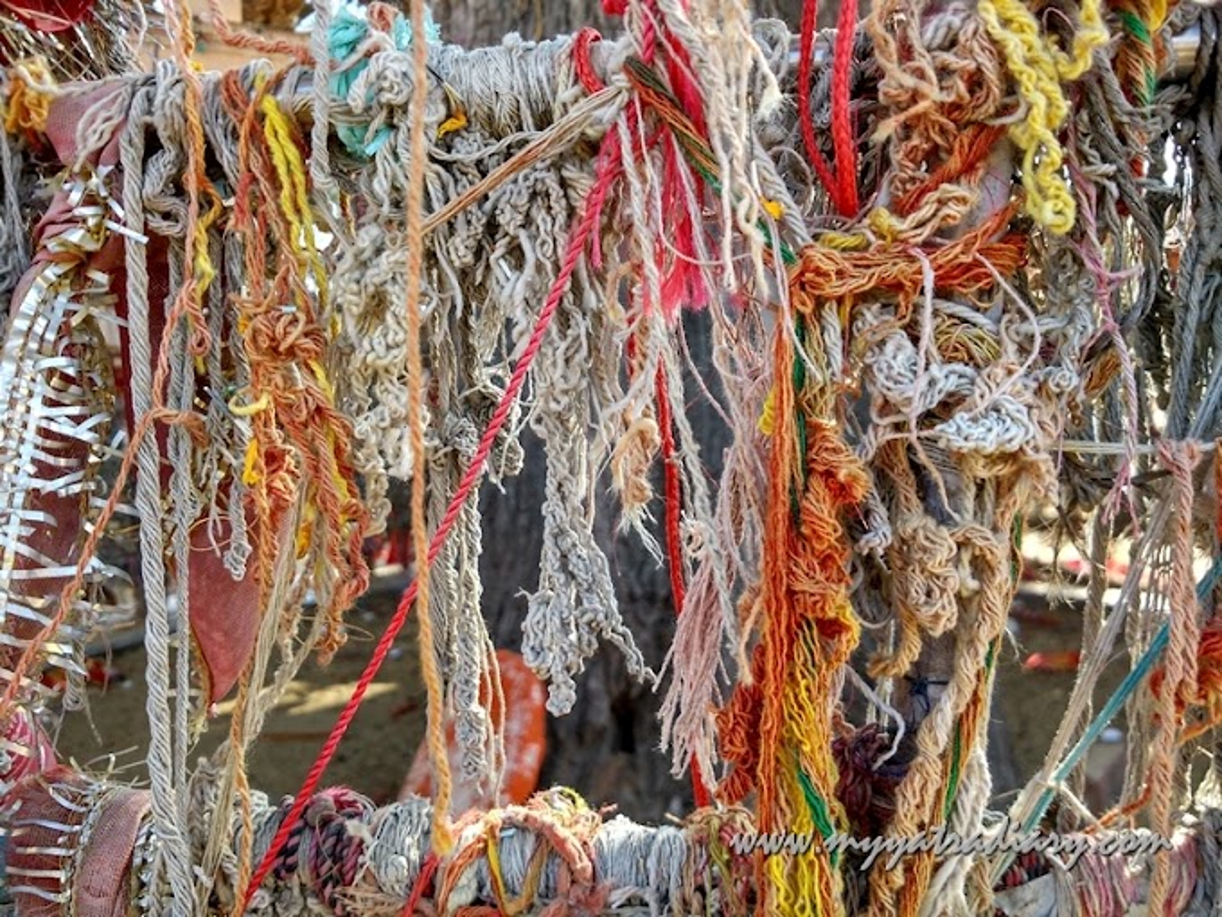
Can you tell how far the yellow thread at (292, 189) is from the camera? Answer in centimeters. Number only. -> 81.8
